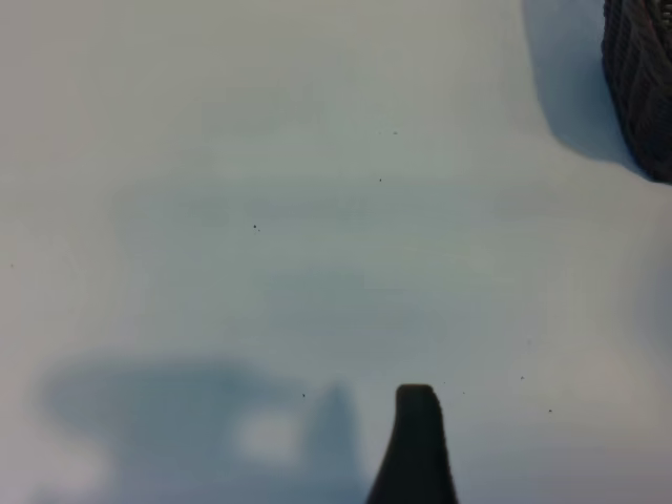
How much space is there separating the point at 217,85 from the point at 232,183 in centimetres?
7.0

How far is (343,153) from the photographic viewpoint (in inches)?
11.63

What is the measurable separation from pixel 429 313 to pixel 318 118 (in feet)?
0.422

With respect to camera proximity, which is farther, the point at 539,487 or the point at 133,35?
the point at 133,35

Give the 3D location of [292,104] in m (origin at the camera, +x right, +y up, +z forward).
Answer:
(-0.029, 0.077, 0.311)

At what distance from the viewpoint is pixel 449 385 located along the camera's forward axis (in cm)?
23.7

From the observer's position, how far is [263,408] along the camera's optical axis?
22.9 cm

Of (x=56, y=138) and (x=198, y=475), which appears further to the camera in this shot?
(x=56, y=138)

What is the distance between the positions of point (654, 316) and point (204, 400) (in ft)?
0.688

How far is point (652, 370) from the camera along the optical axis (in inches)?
9.63

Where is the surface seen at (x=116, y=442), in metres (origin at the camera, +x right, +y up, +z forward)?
(-0.092, -0.083, 0.221)

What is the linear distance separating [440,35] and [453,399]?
0.748 ft

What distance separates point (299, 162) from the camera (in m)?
0.291

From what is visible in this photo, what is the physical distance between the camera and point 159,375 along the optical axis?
0.234m

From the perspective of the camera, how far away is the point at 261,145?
0.970ft

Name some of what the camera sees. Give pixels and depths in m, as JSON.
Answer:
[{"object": "basket", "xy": [642, 84], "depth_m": 0.276}]

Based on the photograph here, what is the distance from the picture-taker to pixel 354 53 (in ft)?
1.096
